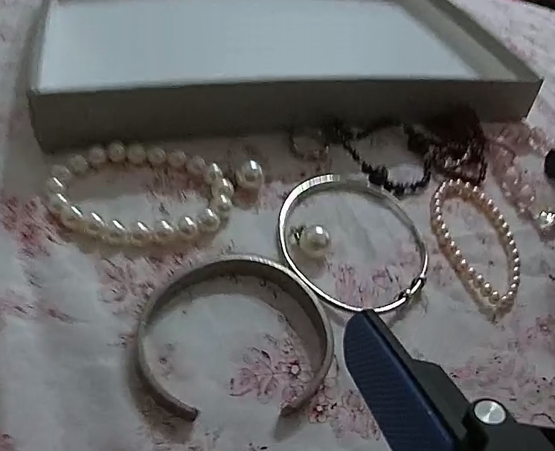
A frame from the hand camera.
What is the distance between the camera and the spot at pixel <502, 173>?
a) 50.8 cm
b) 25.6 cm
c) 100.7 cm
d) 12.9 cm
b

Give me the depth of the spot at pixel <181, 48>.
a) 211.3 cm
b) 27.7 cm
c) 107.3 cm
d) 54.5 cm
b

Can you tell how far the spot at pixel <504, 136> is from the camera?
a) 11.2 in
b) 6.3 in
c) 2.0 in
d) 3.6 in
a

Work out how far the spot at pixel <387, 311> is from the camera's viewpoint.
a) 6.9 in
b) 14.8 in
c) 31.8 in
a

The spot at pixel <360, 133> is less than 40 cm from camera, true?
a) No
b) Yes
b

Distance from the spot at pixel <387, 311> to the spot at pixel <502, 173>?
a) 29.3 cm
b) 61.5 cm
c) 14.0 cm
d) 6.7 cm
c

